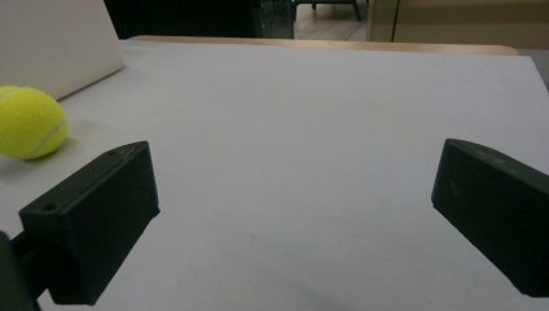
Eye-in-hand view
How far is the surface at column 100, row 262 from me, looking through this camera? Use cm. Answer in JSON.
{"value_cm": 6.4}
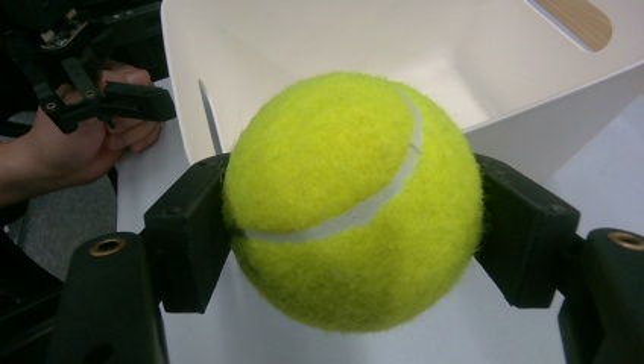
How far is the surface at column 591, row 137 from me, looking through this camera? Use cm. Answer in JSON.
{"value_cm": 21.0}
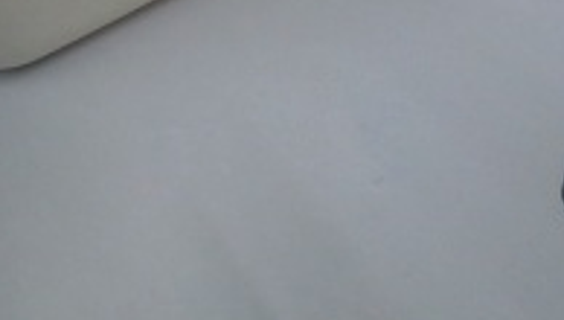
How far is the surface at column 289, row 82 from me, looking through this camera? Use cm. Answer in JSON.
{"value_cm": 26.0}
